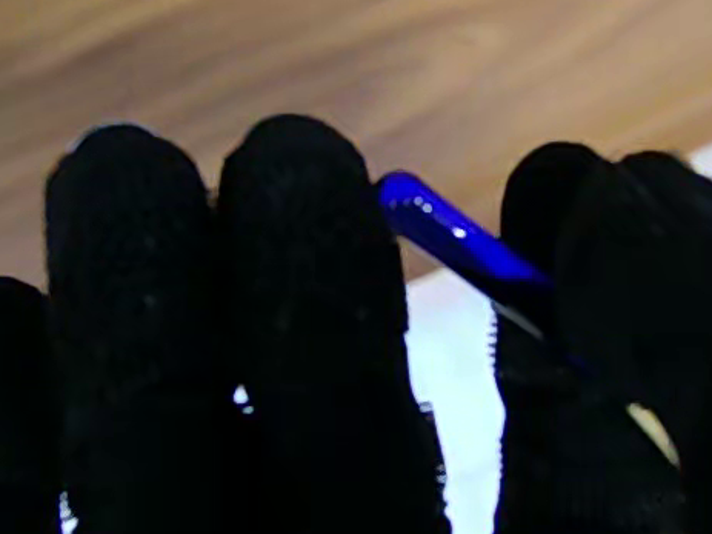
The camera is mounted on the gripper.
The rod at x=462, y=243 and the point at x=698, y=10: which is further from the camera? The point at x=698, y=10
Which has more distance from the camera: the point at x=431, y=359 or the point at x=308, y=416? The point at x=431, y=359
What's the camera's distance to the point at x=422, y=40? About 13.6 cm
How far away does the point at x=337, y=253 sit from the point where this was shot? About 9.3 cm
